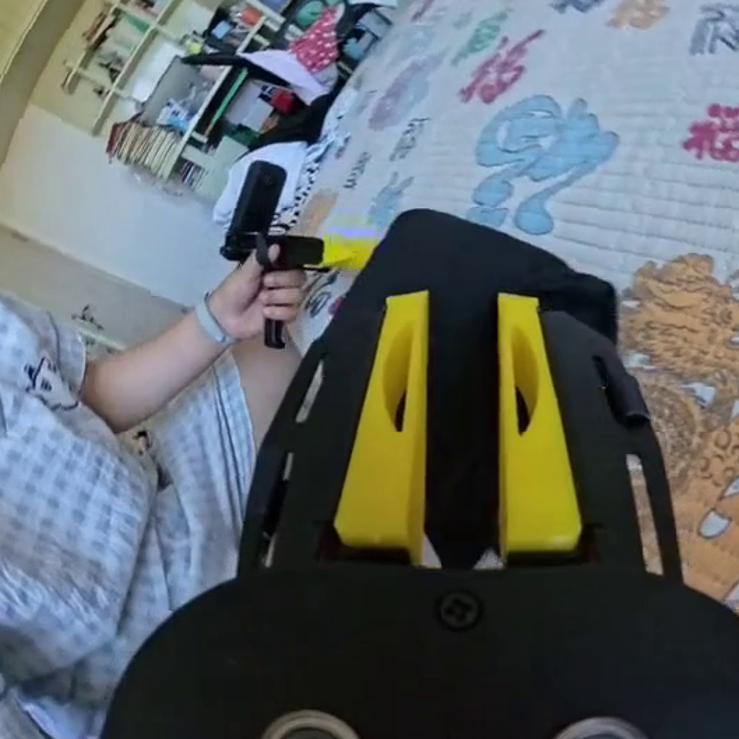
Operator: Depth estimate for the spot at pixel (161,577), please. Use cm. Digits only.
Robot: 33.7
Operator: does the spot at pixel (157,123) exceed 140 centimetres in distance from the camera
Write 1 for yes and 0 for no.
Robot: 1
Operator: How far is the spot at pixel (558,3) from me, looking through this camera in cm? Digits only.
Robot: 27.2
